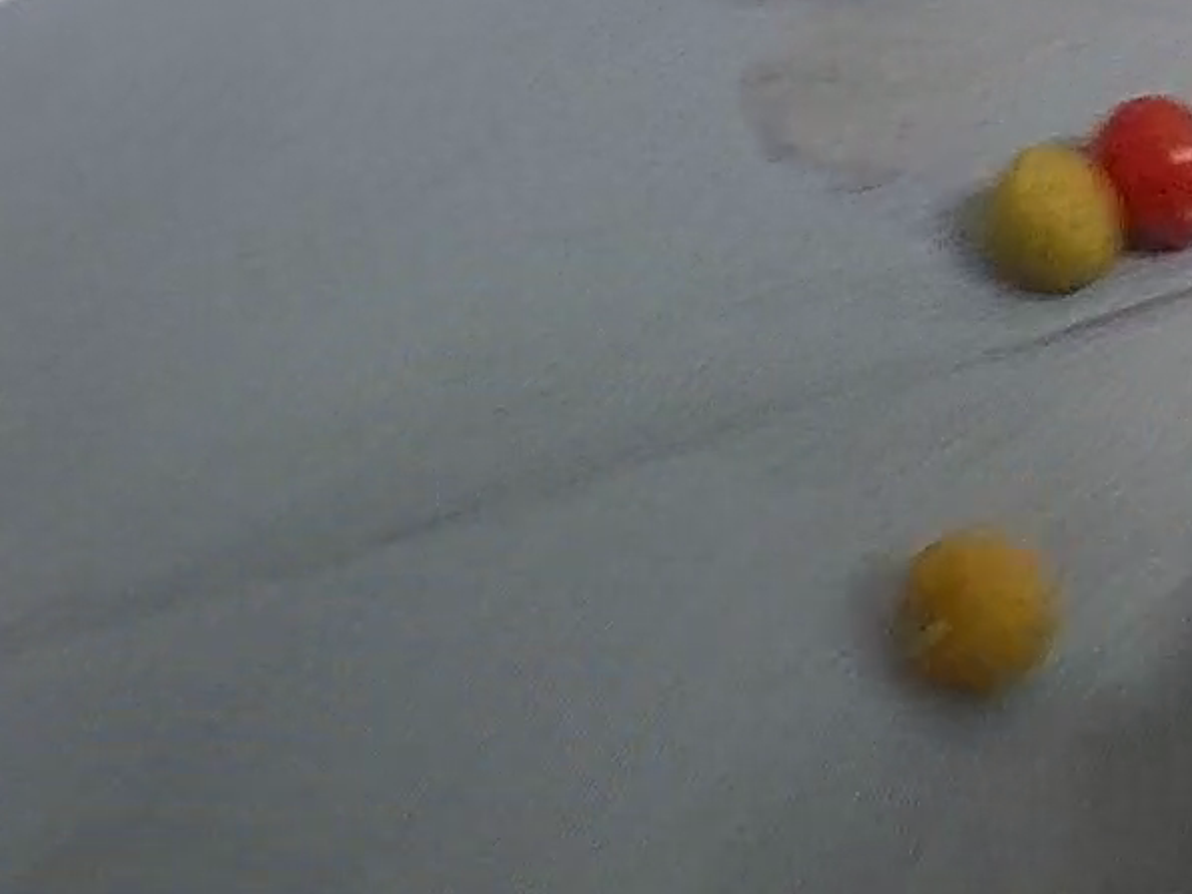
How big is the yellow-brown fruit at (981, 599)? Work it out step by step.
Real span ≈ 2.8 cm
Edges: (948, 694), (1004, 535)
Apparent span = √((1004 - 948)² + (694 - 535)²) = 169 px
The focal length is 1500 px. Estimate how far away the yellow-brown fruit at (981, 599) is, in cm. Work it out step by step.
Depth = focal length · real span / apparent span = 1500 · 2.8 / 169 = 24.9 cm
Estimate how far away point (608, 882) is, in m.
0.242
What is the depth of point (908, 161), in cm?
29.7
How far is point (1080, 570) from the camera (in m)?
0.250
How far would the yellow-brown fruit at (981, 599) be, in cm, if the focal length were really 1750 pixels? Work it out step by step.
Depth = focal length · real span / apparent span = 1750 · 2.8 / 169 = 29.0 cm
